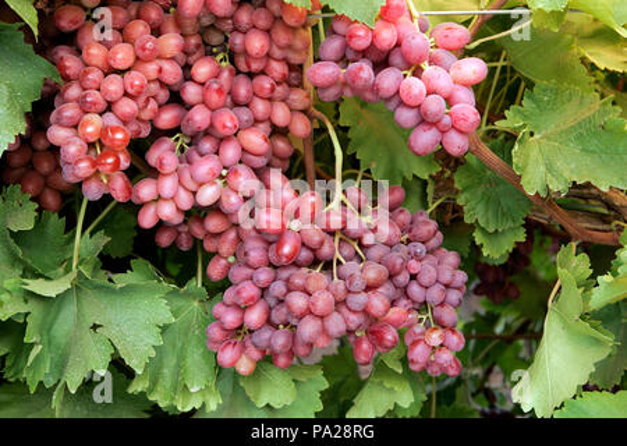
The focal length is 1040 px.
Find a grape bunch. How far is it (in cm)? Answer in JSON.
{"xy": [339, 286], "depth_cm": 71.3}
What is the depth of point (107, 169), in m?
0.705
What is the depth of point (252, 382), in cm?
80.4
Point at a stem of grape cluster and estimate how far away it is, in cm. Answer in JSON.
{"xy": [337, 156], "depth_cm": 75.9}
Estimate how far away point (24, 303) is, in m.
0.737
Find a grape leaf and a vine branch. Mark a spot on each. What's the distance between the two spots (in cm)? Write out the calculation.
Grape leaf: at (560, 353), depth ≈ 75.8 cm
Vine branch: at (538, 198), depth ≈ 80.3 cm
Gap in the image plane ≈ 11.4 cm
Depth gap = 80.3 - 75.8 = 4.5 cm
Straight-line distance = √(gap in the image plane² + depth gap²) = √(11.4² + 4.5²) = 12.3 cm
